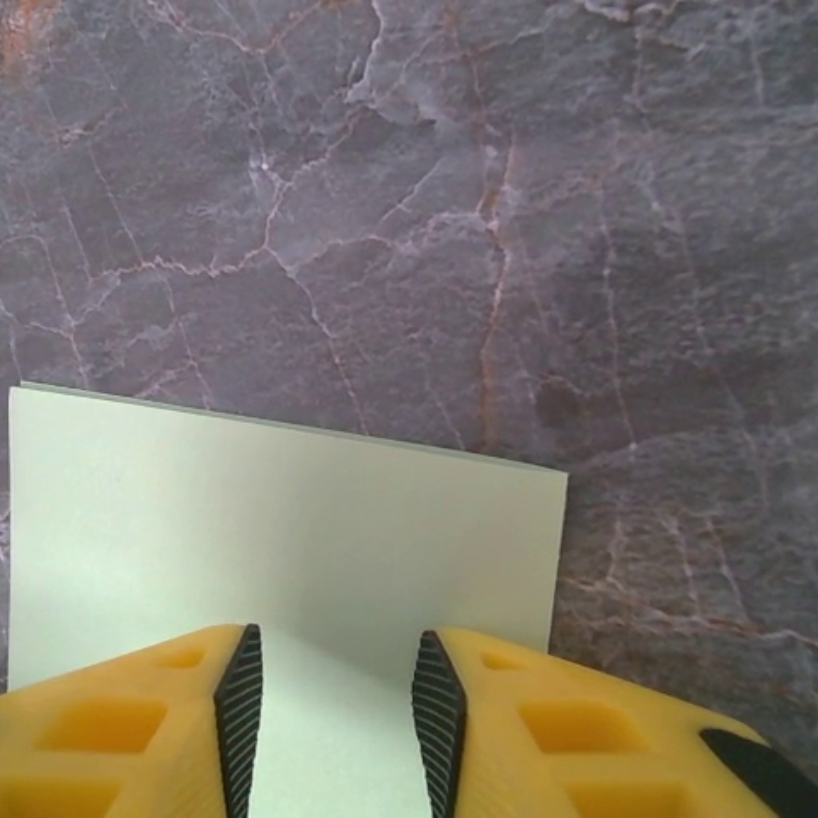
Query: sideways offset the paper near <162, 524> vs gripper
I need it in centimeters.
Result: 3.0 cm to the left
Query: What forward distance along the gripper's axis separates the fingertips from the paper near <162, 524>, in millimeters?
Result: 21 mm
